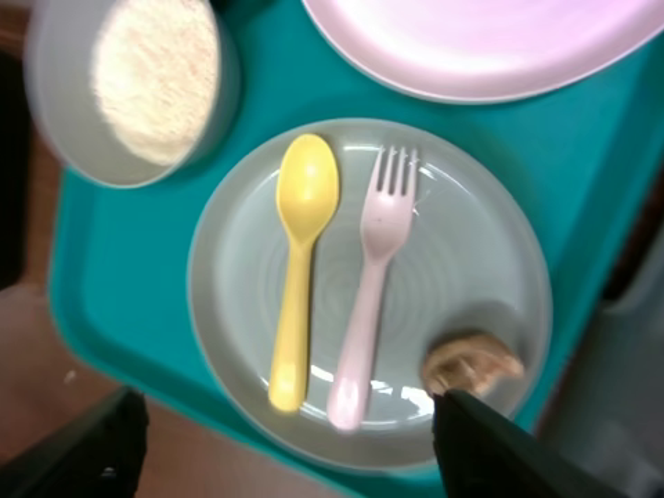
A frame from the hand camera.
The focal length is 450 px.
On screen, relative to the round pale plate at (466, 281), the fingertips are lower.
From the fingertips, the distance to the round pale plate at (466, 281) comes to 0.158 m.
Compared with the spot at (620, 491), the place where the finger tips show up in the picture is higher.
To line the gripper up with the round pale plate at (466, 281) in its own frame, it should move 0.088 m right and 0.038 m down.
